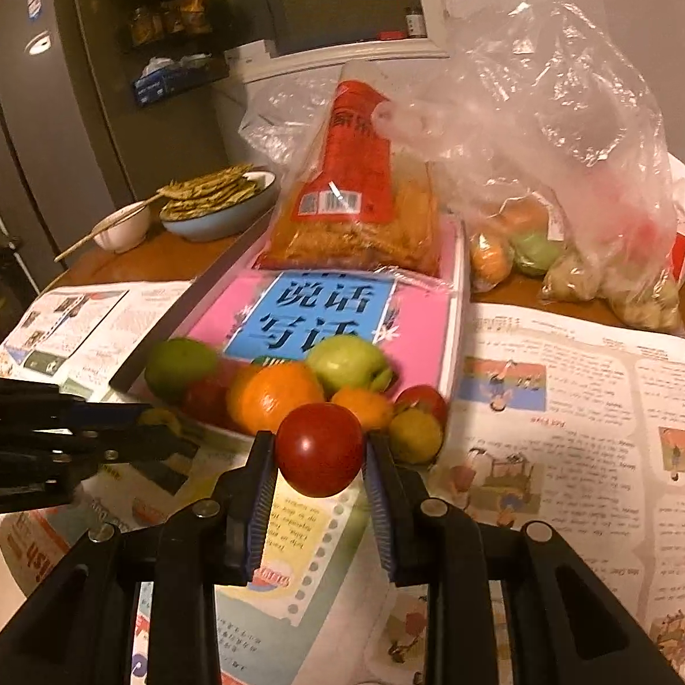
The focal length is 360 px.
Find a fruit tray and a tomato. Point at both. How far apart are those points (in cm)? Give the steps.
Fruit tray: pixel (250, 313), depth ~ 30.0 cm
Tomato: pixel (320, 438), depth ~ 10.5 cm
Gap in the image plane ~ 8.4 cm
Depth gap = 30.0 - 10.5 = 19.5 cm
Total distance = sqrt(gap in the image plane**2 + depth gap**2) = sqrt(8.4**2 + 19.5**2) = 21.2 cm
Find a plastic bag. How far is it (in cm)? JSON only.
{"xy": [359, 204], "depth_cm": 28.4}
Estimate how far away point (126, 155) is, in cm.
80.8
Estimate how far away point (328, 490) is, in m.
0.108
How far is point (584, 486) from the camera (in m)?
0.148
